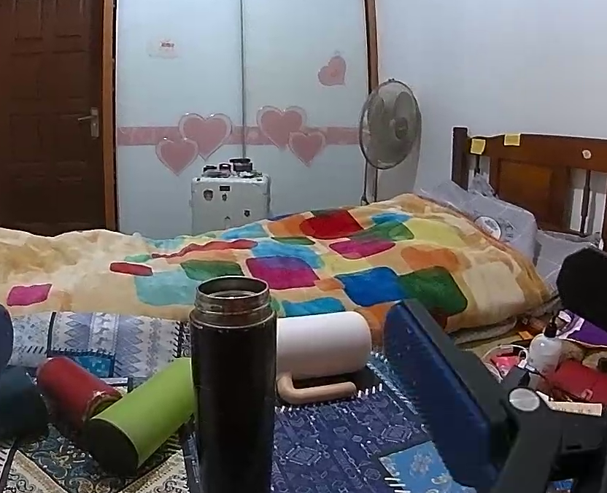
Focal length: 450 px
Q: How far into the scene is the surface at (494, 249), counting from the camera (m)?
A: 1.24
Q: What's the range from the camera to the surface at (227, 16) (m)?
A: 2.17
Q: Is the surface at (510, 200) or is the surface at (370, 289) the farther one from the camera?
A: surface at (510, 200)
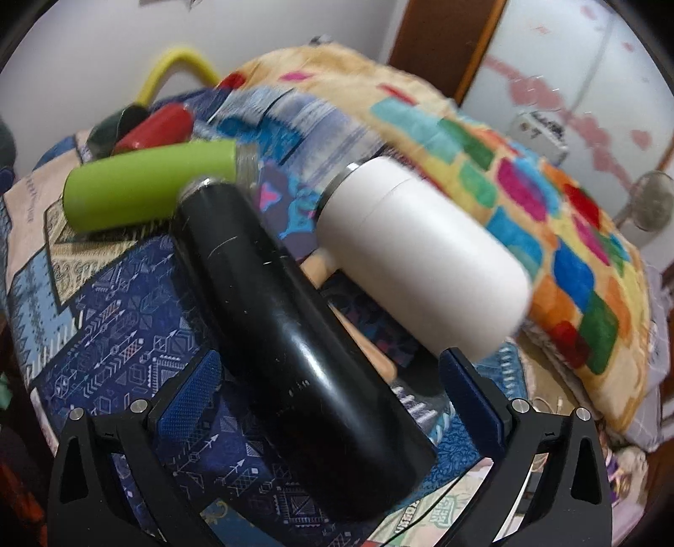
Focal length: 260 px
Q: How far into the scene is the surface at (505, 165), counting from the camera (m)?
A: 0.44
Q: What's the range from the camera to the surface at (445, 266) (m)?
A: 0.11
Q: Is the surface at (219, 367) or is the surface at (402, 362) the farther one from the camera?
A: surface at (402, 362)
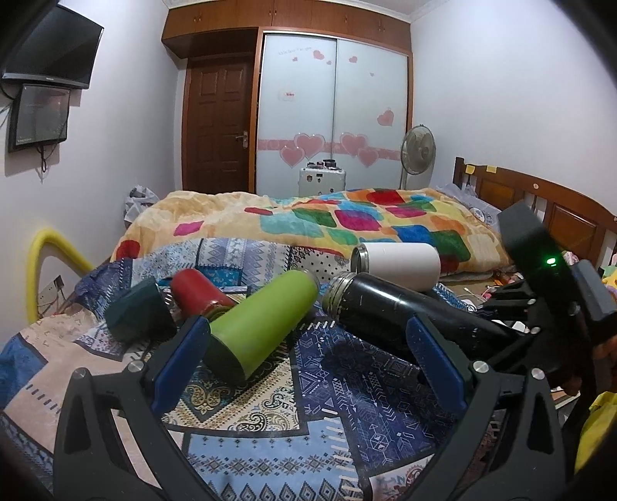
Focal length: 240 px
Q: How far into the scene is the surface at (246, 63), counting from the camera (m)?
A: 2.05
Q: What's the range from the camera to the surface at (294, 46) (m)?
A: 1.61
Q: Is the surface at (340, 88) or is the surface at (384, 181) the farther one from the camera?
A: surface at (384, 181)
